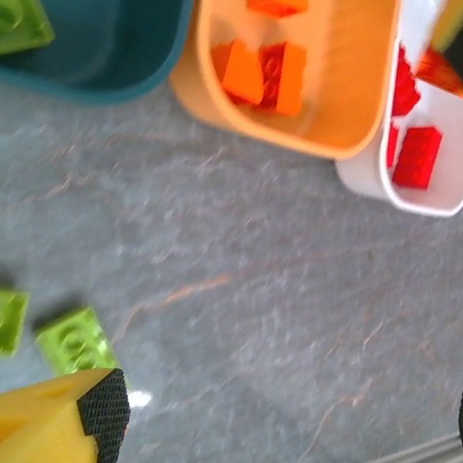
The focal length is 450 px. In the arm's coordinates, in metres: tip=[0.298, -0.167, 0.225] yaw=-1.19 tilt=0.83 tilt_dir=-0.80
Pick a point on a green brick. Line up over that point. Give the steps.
Green brick: pixel (0, 8)
Going straight down, the gripper lands at: (19, 247)
Gap right in the image ≈ -0.001 m
Gap up in the image ≈ 0.118 m
Image right, in the arm's axes = (cos(yaw), sin(yaw)) = (cos(-1.19), sin(-1.19)) = (0.372, -0.928)
Image up, in the arm's axes = (-sin(yaw), cos(yaw)) = (0.928, 0.372)
Move = gap right * image right + gap up * image up = -0.001 * (0.372, -0.928) + 0.118 * (0.928, 0.372) = (0.109, 0.045) m
Goal = tip + move = (0.298, -0.167) + (0.109, 0.045) = (0.407, -0.122) m
Distance to move = sqrt(0.109^2 + 0.045^2) = 0.118 m
Lined up to begin with (within 0.02 m)? 0.118 >= 0.02, so no
